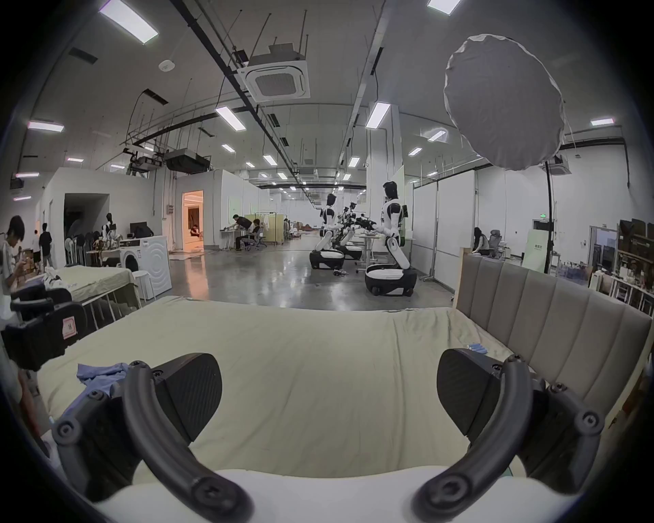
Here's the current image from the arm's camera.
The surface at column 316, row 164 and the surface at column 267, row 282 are seven hundred eight centimetres apart.
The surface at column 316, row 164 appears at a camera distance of eight hundred thirty-two centimetres.
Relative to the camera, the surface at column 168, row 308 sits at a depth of ninety centimetres.
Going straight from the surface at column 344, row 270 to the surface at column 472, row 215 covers two hundred sixty-three centimetres.
